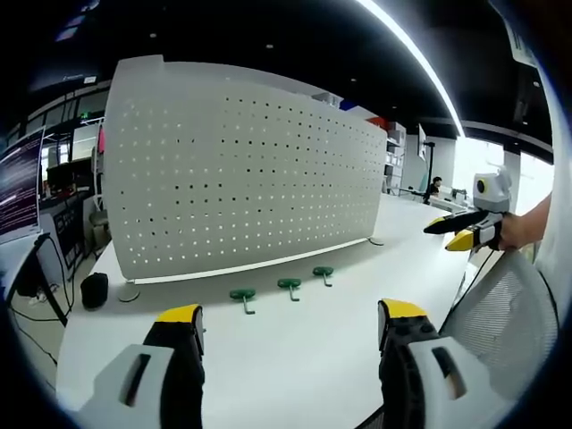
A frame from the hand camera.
Operator: Check whether the surface at (254,191) lies at a greater depth than the surface at (163,173). Answer yes or no.
Robot: Yes.
Operator: Check whether the tall white perforated mounting plate at (241,171) lies at a greater depth than the surface at (410,278). Answer yes or no.
Robot: No.
Operator: Check whether the surface at (423,111) lies at a greater depth than the surface at (268,239). Answer yes or no.
Robot: Yes.
Operator: Check whether the surface at (220,150) lies at a greater depth than the surface at (435,139). Answer yes or no.
Robot: No.
Operator: Give me the direct distance from the surface at (435,139) to the tall white perforated mounting plate at (241,171). Measure in metres.
Robot: Approximately 6.249m.
